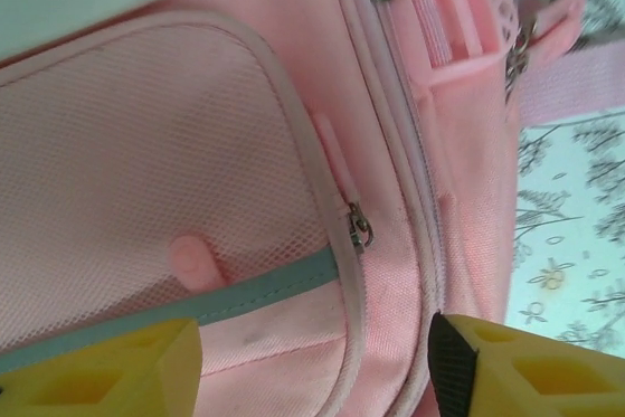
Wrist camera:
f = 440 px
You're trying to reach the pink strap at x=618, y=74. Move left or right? Right
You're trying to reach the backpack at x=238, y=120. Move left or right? Left
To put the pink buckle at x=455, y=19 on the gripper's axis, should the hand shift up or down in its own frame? Up
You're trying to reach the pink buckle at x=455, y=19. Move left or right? Right
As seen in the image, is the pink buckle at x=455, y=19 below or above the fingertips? Above
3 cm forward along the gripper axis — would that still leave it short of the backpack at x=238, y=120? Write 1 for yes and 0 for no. 1
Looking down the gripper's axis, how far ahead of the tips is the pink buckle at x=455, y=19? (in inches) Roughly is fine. About 3 in
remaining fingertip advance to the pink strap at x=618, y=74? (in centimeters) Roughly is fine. About 11 cm
